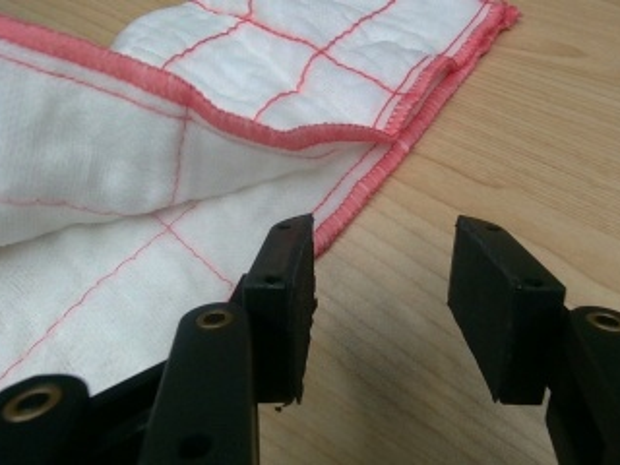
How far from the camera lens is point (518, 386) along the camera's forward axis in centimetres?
6.9

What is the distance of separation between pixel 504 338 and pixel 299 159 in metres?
0.093

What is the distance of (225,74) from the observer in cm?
16.9

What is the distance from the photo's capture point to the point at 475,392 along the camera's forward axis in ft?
0.354

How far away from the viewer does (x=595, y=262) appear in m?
0.125

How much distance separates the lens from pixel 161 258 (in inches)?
5.27

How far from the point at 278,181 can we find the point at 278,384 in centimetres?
8.3

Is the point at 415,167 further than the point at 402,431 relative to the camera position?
Yes

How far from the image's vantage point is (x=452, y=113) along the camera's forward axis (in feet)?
0.544

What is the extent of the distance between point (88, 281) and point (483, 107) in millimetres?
157

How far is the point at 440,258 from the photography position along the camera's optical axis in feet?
0.428

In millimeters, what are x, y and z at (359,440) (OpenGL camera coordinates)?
(12, -52, -105)

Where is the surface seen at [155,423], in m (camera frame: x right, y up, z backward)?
(-0.018, -0.023, -0.051)

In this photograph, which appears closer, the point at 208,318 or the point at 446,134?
the point at 208,318

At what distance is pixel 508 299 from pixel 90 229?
12.7 cm

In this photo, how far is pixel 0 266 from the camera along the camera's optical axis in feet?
0.459

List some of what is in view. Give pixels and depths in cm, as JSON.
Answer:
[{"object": "red hem", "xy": [359, 198], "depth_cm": 14.5}]

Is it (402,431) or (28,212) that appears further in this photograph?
(28,212)
